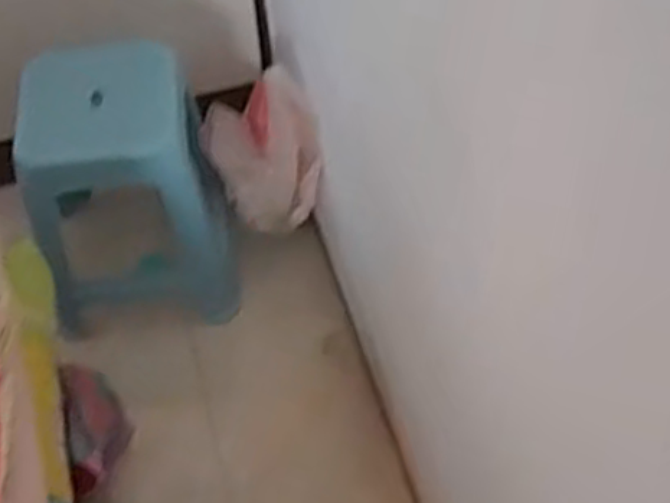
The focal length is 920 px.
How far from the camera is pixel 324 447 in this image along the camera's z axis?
169.4cm

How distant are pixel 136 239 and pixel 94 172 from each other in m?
0.182

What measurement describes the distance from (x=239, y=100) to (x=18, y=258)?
0.750m

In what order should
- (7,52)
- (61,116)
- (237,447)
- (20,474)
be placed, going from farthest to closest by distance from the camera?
(7,52)
(237,447)
(61,116)
(20,474)

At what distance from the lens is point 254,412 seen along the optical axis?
70.33 inches

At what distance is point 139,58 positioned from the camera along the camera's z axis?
159.0cm

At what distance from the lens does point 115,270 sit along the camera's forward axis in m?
1.787

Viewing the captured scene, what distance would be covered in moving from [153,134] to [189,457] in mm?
611

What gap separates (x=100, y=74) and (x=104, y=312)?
0.495m

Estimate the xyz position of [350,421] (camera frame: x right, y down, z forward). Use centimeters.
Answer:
(2.7, 31.1, 169.4)

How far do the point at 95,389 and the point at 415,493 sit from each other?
0.580 meters

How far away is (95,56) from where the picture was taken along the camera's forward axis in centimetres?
153.5

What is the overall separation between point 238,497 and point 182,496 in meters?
0.107

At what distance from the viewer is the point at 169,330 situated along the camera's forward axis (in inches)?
71.98

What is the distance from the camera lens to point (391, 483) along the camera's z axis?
159.5 cm

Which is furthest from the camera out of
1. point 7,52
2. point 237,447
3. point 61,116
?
point 7,52

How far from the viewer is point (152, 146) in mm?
1669

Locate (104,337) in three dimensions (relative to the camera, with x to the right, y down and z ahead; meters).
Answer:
(-0.461, 0.172, 1.821)

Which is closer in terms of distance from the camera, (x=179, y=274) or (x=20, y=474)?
(x=20, y=474)

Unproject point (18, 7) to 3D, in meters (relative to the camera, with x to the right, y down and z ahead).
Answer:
(-0.722, -0.553, 2.055)

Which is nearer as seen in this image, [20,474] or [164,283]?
[20,474]

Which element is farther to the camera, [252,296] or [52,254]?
[252,296]

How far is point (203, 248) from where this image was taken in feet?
5.789
